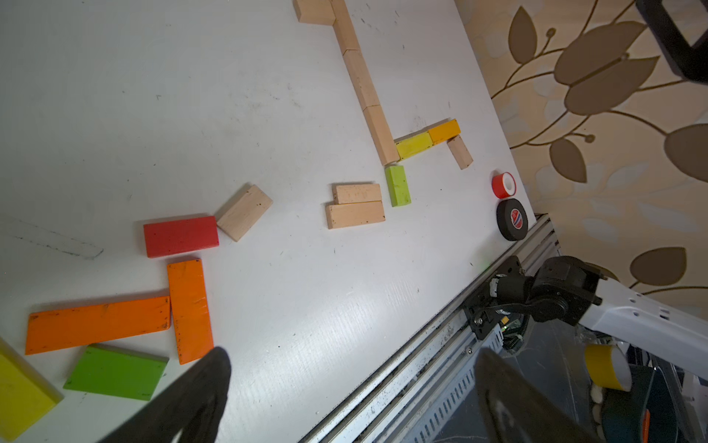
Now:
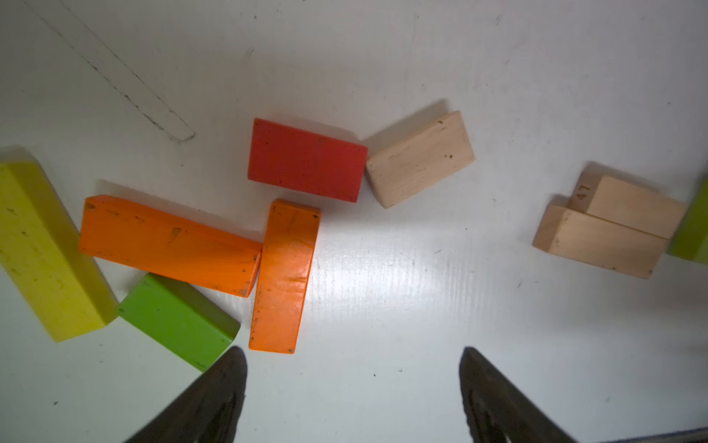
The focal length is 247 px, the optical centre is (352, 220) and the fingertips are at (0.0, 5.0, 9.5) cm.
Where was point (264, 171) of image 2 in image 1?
[157, 250]
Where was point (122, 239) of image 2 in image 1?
[63, 329]
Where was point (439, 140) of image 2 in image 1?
[250, 199]
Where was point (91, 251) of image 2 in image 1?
[37, 349]
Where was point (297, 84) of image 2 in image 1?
[163, 201]
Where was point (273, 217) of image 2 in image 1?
[171, 272]
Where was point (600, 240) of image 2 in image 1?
[353, 213]
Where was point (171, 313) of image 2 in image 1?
[112, 366]
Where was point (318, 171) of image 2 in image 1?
[190, 236]
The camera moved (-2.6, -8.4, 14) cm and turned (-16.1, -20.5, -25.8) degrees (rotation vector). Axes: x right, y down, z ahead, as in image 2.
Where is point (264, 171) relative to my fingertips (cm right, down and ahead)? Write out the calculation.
Same point in image 1: (157, 250)
Lens distortion: small, but non-square pixels can throw off triangulation
Depth ≈ 12.9 cm
Right of the camera ≈ -4.6 cm
Down from the camera ≈ -2.4 cm
From the fingertips = (right, down, depth) − fingertips = (-4.6, -2.4, 12.9) − (0.0, 5.0, 9.5) = (-4.6, -7.4, 3.4) cm
Would closing now pinch that exact spot? no
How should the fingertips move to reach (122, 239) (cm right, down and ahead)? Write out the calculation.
Same point in image 1: (63, 329)
Lens distortion: small
Without the rotation = (63, 329) rotated by (16.1, 20.5, 25.8) degrees = (216, 157)
Shift in x = 216 − 122 = 94 px
Pixels from centre = 216 − 352 = -136 px
Depth = (focal length × move right − pixels from centre × move ahead) / shift = (247 × (-2.6) − (-136) × 14) / 94 = (-642.2 − (-1904)) / 94 = 1261.8 / 94 = 13.4 cm
Right of the camera = (x − centre x) × depth / focal length = (122 − 352) × 13.4 / 247 = -12.5 cm
Down from the camera = (y − centre y) × depth / focal length = (239 − 220) × 13.4 / 247 = 1.0 cm
From the fingertips = (right, down, depth) − fingertips = (-12.5, 1.0, 13.4) − (0.0, 5.0, 9.5) = (-12.5, -4.0, 3.9) cm
Would closing now pinch that exact spot? no
